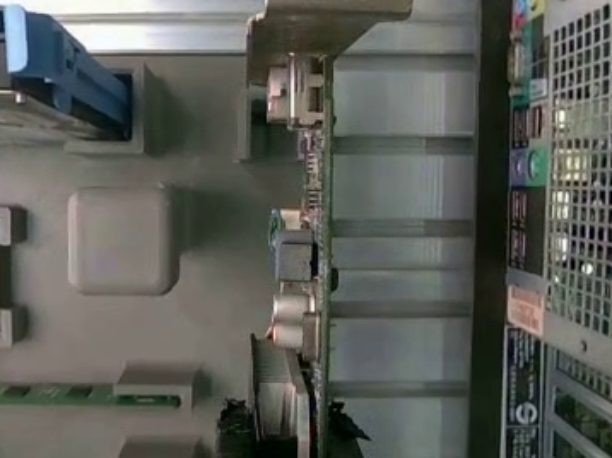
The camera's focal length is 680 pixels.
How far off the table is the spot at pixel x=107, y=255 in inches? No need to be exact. About 6 inches
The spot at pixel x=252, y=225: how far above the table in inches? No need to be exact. About 0 inches
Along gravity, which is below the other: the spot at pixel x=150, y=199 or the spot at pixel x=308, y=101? The spot at pixel x=150, y=199
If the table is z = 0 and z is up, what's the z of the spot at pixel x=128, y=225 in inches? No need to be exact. About 6 inches
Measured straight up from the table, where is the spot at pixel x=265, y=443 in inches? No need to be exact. About 8 inches
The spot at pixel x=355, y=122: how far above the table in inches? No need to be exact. About 0 inches
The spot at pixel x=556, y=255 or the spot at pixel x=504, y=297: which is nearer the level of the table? The spot at pixel x=504, y=297
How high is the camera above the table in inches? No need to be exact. About 13 inches
